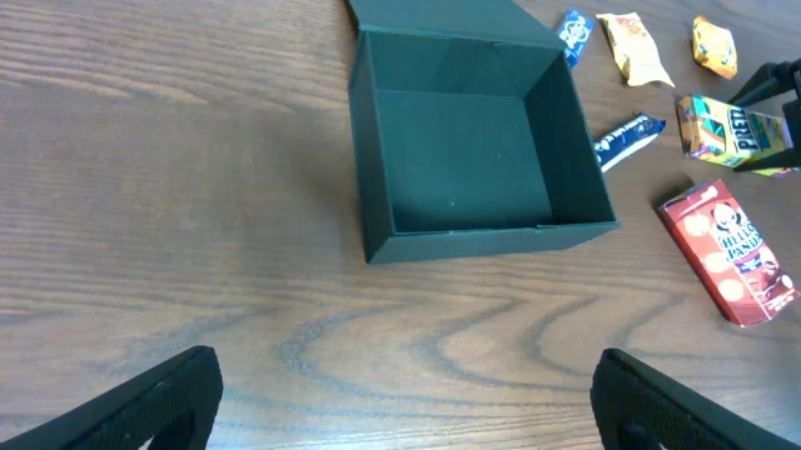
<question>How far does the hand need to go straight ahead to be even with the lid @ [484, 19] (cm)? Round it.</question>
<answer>37 centimetres</answer>
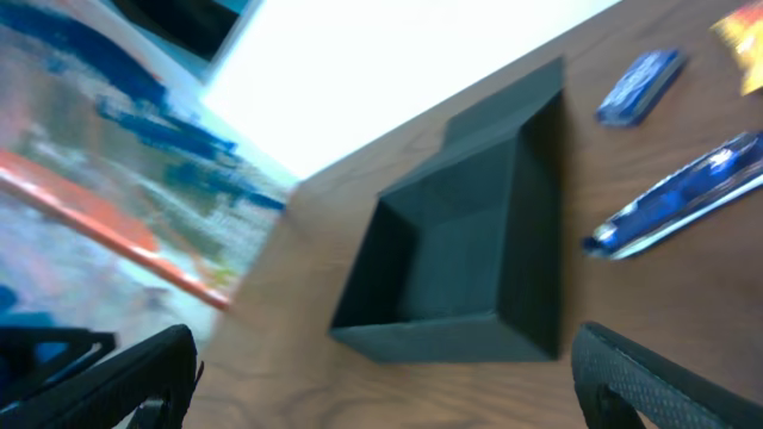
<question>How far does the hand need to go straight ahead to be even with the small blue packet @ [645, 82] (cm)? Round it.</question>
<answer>30 centimetres</answer>
